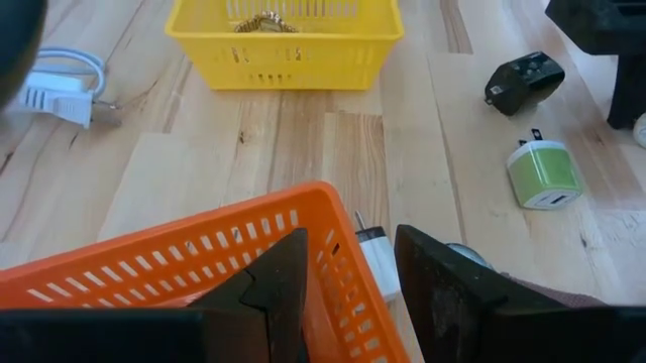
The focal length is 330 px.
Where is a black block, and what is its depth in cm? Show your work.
Location: (523, 78)
Edges: (512, 60), (533, 106)
Span in the image = √((533 - 512)² + (106 - 60)²) = 51 px
True span ≈ 3.9 cm
Distance from the camera = focal length · true span / span in the image = 330 · 3.9 / 51 = 25.2 cm
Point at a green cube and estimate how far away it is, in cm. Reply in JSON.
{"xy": [546, 173], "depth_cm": 19.4}
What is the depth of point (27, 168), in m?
0.216
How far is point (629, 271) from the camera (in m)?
0.194
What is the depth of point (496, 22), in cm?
32.1
